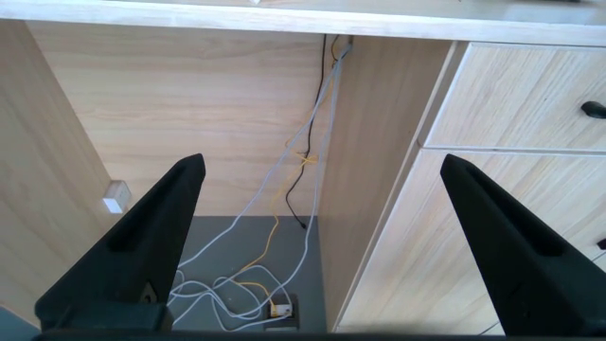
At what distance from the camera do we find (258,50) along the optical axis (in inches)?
30.24

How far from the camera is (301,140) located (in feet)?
3.190

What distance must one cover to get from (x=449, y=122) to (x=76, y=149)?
973mm

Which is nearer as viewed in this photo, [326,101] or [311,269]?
[326,101]

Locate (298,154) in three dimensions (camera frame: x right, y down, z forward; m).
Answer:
(-0.009, -0.086, 1.015)

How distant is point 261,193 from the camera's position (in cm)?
114.9

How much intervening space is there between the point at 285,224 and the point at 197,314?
42.8cm

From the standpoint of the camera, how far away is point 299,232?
1186 millimetres

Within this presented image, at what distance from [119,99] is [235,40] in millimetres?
377

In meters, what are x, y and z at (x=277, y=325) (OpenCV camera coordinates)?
(-0.075, 0.459, 1.002)

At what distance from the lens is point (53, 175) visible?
81.3cm

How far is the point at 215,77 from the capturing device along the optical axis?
2.678 feet

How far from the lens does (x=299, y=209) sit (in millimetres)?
1222

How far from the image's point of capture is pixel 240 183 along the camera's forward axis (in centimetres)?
110.5

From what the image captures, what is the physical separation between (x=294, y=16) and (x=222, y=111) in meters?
0.659

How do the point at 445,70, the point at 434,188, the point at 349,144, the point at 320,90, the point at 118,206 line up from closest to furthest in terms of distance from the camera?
the point at 445,70, the point at 434,188, the point at 349,144, the point at 320,90, the point at 118,206

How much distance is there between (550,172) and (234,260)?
94.3 cm

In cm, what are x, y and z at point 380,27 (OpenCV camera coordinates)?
(7.2, -14.1, 28.4)

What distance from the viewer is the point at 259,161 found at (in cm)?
103.5

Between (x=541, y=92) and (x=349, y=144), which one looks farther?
(x=349, y=144)

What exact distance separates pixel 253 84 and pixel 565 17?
67.1 cm

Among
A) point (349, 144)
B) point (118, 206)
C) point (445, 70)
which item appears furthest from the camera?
point (118, 206)

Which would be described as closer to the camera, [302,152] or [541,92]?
[541,92]
